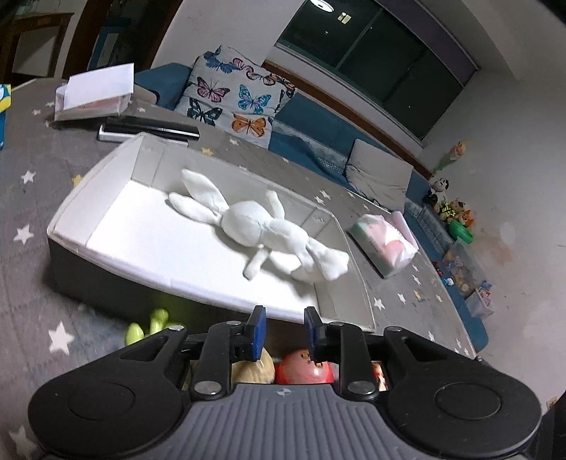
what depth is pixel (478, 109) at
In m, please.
Approximately 1.95m.
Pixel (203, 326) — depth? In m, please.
About 0.18m.
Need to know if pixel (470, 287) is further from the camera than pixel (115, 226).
yes
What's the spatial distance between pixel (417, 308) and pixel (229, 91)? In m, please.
It comes to 1.47m.
